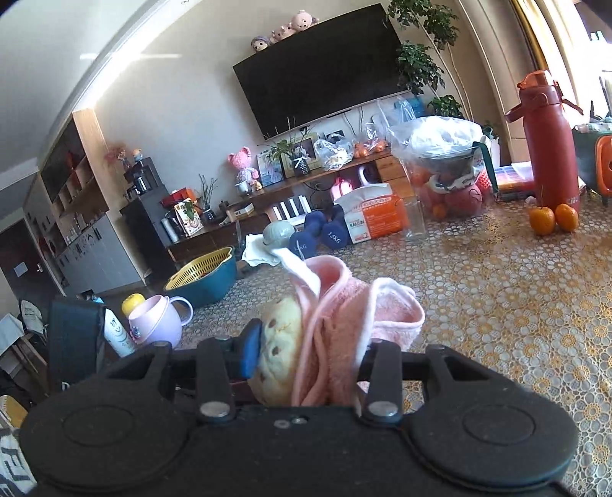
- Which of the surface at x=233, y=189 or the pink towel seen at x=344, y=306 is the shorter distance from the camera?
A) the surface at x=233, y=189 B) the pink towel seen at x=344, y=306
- B)
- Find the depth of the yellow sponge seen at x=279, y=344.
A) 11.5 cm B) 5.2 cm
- A)
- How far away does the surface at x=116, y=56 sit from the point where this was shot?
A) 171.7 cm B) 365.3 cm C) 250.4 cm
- A)
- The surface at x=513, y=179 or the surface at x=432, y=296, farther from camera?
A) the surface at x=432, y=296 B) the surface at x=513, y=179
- B)
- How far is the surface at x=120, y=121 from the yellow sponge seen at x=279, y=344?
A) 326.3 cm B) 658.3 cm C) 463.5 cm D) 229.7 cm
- A)
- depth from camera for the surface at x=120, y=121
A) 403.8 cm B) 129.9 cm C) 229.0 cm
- C)
